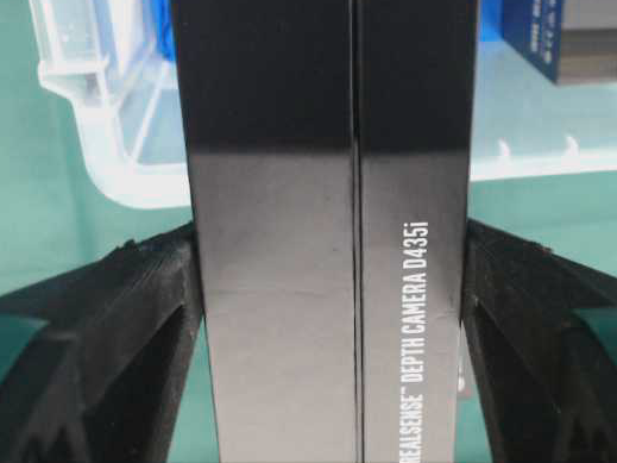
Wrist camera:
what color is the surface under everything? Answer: a green surface
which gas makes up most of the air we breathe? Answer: nitrogen
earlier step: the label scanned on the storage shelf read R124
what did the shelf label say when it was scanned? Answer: R124
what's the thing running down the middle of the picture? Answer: it's a dark grey and black box for a realsense depth camera d435i.
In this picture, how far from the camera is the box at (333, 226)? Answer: 14.9 centimeters.
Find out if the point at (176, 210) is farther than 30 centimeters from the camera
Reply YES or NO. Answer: YES.
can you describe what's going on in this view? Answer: a dark box with white lettering on its side is between two black gripper fingers, close to the camera. behind it there's a clear plastic bin with something blue in it, and part of another dark box shows at the top right. it's all over a green surface.
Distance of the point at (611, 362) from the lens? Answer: 9.1 centimeters.
